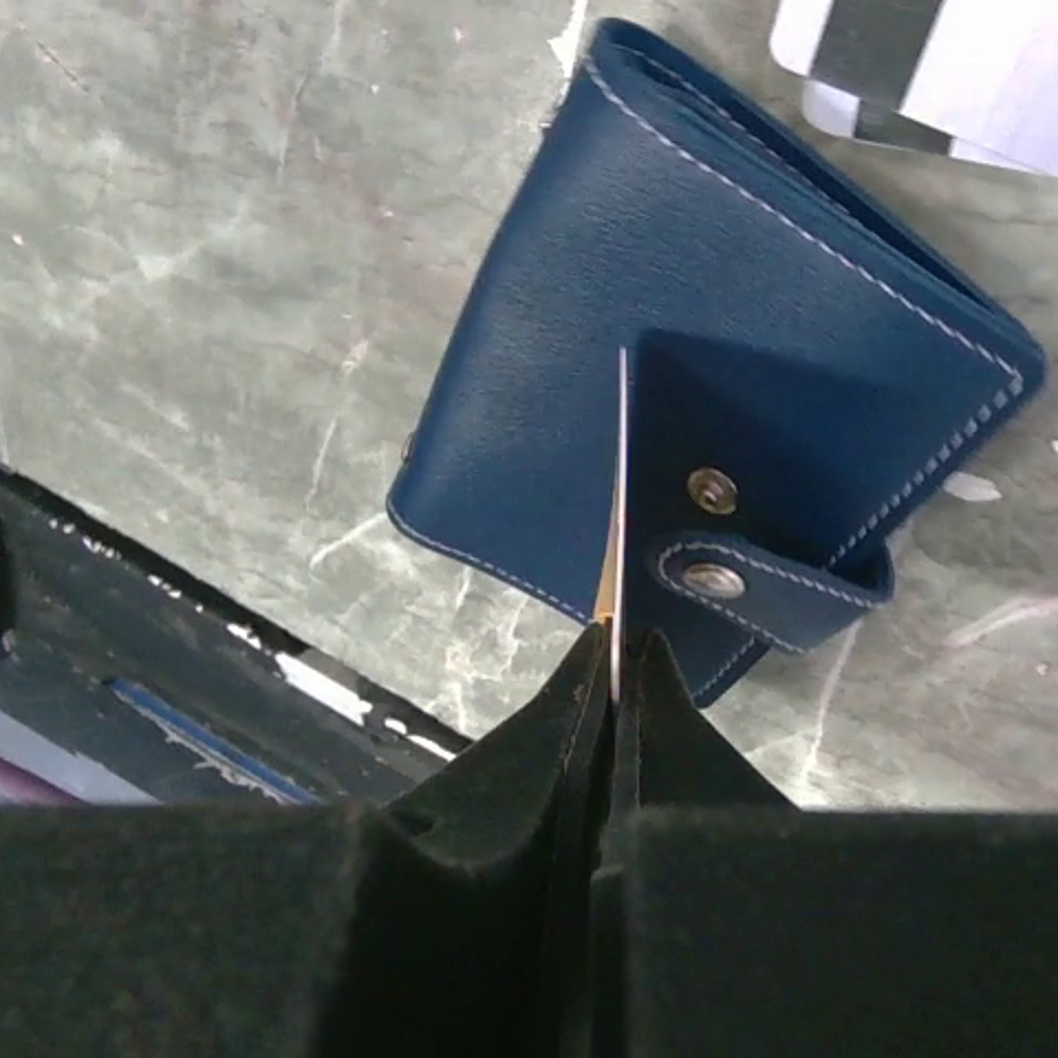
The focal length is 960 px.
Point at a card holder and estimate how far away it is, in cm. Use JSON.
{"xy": [699, 252], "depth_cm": 12.7}
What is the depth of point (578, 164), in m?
0.13
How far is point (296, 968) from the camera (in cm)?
3.0
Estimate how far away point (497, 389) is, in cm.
15.2
